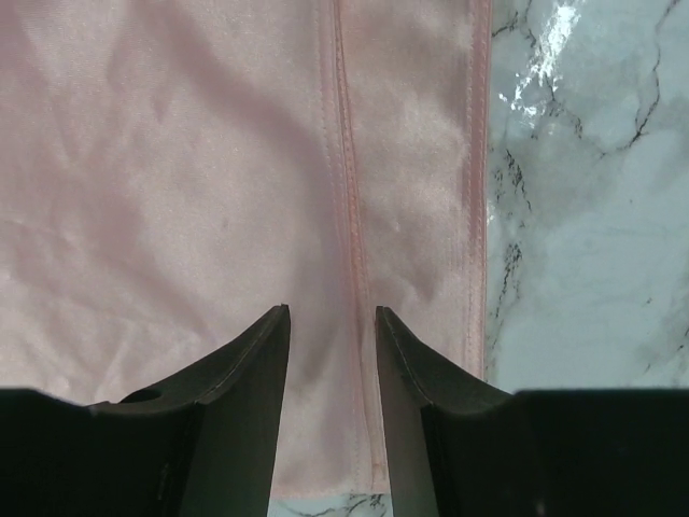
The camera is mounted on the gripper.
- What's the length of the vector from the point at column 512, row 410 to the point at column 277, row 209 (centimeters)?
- Straight line: 14.2 centimeters.
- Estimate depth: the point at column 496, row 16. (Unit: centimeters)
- I'd say 14.3 centimeters.
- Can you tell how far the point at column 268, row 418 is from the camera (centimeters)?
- Roughly 10.9 centimeters from the viewpoint.
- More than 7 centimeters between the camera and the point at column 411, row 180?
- yep
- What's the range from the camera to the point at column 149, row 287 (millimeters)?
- Roughly 177 millimeters.
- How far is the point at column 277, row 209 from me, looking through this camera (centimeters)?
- The point at column 277, row 209 sits about 16.5 centimeters away.
